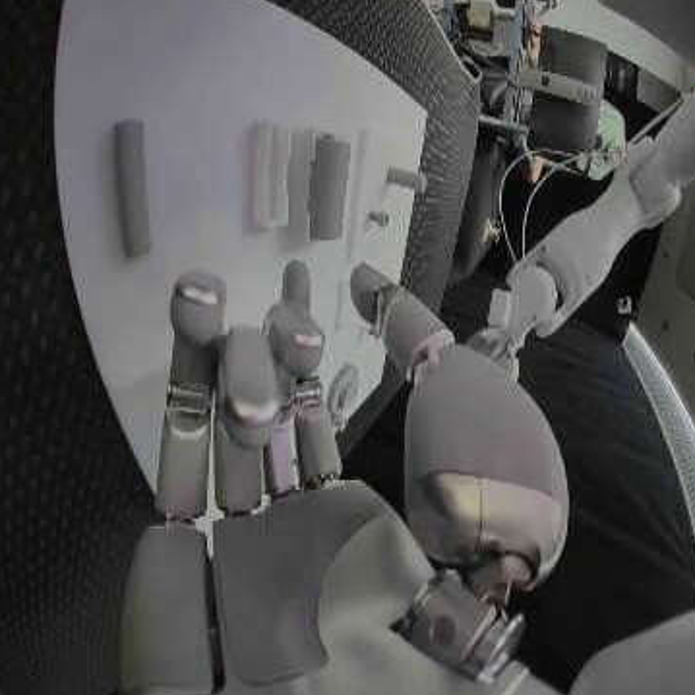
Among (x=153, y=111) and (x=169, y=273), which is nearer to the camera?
(x=153, y=111)

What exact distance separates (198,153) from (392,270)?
287mm

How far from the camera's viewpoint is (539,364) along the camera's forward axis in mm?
1357

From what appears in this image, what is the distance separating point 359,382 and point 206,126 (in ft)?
1.072

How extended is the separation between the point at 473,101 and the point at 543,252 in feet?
1.073

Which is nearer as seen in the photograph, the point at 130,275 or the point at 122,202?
the point at 122,202

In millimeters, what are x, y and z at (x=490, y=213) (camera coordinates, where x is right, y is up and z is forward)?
(879, 646, 1370)

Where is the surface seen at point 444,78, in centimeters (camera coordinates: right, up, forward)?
(15.3, 33.5, 30.5)

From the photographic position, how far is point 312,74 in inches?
5.63

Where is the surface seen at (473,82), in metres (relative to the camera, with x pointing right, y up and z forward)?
(0.271, 0.449, 0.403)

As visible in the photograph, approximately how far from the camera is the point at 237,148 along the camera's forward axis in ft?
0.417

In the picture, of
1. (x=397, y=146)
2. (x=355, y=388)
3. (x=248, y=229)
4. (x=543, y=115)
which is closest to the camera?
(x=248, y=229)

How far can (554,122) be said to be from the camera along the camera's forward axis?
741mm

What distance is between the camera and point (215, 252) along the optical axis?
14.4 centimetres

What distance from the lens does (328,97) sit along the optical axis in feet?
0.532

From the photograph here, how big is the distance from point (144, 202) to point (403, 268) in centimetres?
36.6

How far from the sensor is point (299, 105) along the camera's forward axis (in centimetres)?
14.7

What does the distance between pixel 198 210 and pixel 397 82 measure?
24.2cm

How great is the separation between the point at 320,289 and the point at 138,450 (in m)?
0.185

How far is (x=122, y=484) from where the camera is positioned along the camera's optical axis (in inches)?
5.22

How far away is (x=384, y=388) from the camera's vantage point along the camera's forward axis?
0.526 meters

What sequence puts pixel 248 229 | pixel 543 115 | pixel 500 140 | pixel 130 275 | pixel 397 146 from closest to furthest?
1. pixel 130 275
2. pixel 248 229
3. pixel 397 146
4. pixel 543 115
5. pixel 500 140

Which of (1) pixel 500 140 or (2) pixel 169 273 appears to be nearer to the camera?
(2) pixel 169 273
